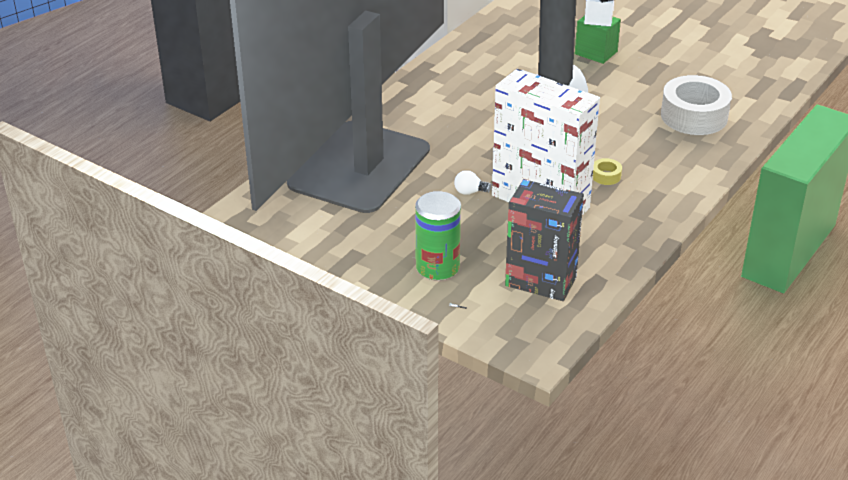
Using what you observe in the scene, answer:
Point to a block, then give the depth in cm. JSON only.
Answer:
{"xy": [597, 40], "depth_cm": 244.6}

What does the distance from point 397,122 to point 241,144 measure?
1606 millimetres

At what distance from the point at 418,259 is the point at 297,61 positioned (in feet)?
1.113

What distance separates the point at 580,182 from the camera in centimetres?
205.0

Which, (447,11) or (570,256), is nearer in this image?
(570,256)

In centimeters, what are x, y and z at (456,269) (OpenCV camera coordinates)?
(4.8, 4.4, 198.3)

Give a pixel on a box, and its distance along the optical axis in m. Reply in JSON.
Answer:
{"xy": [543, 135], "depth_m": 2.015}

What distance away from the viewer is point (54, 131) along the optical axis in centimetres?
390.4

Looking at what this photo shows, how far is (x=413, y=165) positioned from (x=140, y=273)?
65.0cm

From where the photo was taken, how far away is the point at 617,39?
247.7 cm

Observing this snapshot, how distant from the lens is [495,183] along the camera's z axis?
2.129m

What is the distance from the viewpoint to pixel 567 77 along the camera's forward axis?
7.138ft

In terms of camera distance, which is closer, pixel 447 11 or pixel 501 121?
pixel 501 121

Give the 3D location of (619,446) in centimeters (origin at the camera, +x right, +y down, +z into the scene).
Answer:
(42.9, 45.3, 292.3)

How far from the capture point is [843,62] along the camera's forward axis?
2.485 metres

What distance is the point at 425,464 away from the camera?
4.982 ft

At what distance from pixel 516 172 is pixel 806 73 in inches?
27.00

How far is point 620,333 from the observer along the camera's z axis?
321.0 centimetres

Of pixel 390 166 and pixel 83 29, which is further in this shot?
pixel 83 29
